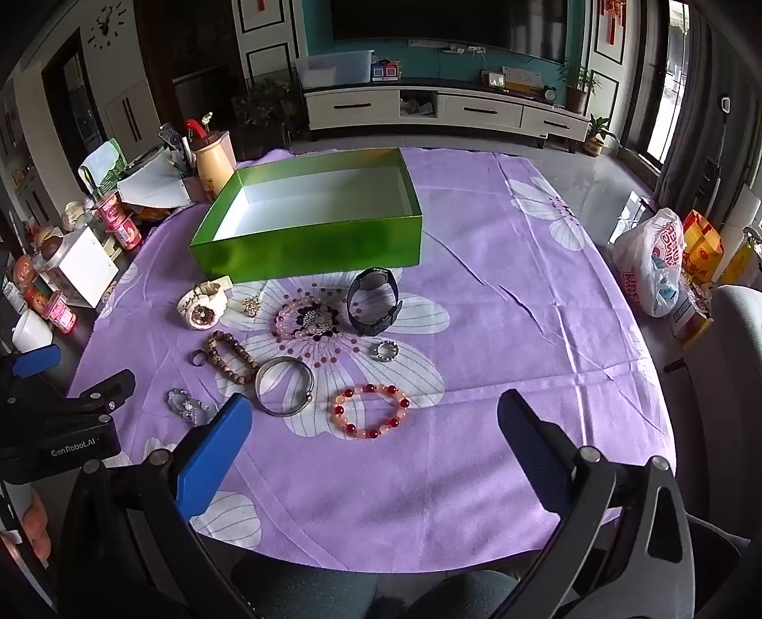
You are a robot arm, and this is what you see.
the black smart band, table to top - 2.8 centimetres
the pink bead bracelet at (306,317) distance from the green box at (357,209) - 20.1 centimetres
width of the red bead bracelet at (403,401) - 6.3 centimetres
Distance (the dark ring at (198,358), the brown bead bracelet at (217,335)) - 3.5 centimetres
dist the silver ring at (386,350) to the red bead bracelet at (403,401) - 5.5 centimetres
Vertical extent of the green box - 7.3 centimetres
